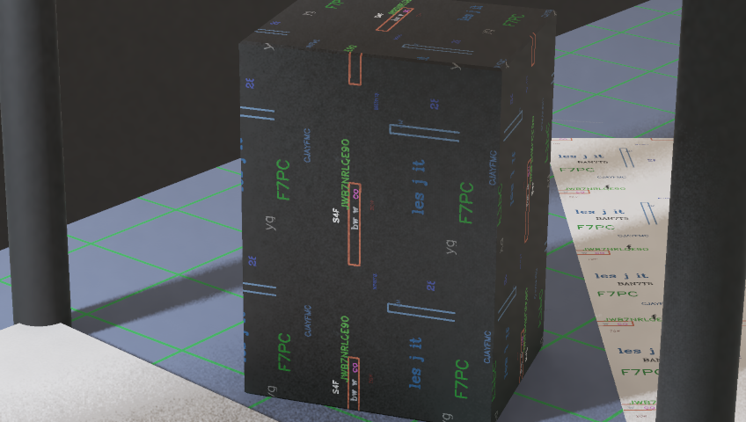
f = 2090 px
proximity winner point (646,352) vs point (740,194):
point (740,194)
distance camera to the box at pixel (396,204) (cm):
65.1
distance from camera to point (471,87) (cm):
62.9
front-most of point (369,164), point (236,189):
point (369,164)
greater camera distance (point (173,350), point (0,201)):
point (0,201)
estimated 3D distance, point (471,87) to the box at pixel (396,204) (cm):
4.7
real distance point (236,189) to point (646,352) (cm):
21.8
